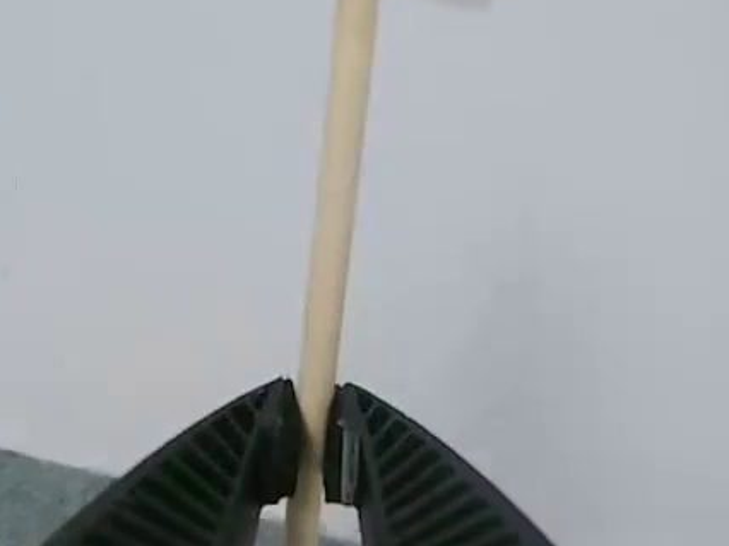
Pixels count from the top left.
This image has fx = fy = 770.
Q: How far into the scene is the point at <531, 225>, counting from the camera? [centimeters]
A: 37.2 centimeters
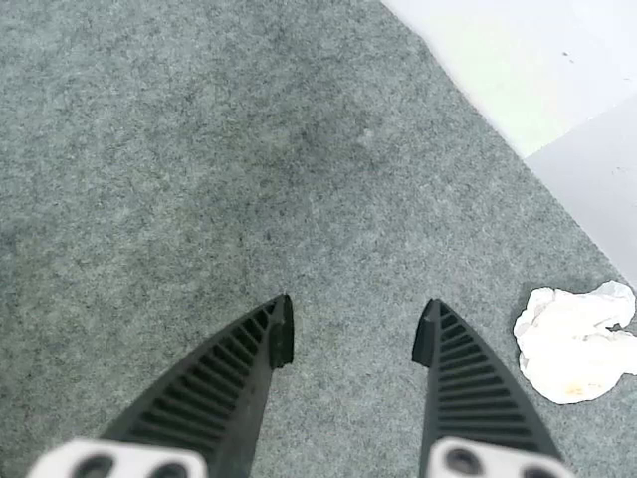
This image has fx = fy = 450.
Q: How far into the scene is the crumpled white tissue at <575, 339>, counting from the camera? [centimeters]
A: 26.4 centimeters
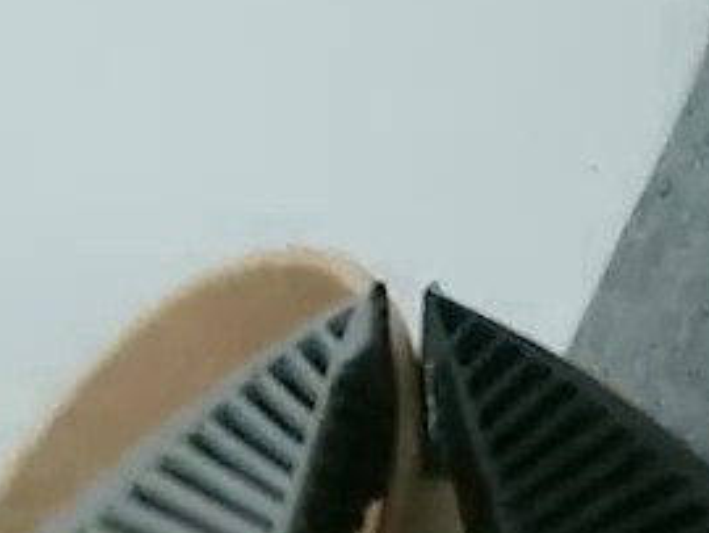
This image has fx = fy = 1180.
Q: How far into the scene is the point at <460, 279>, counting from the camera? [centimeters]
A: 49.1 centimeters
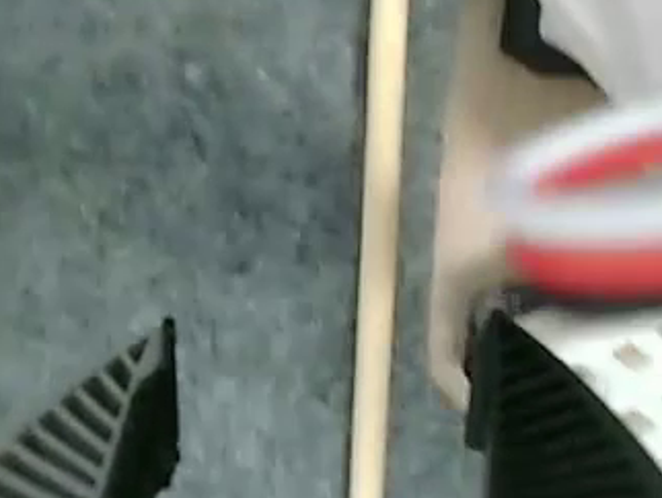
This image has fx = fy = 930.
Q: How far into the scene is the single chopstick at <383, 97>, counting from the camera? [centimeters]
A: 14.5 centimeters
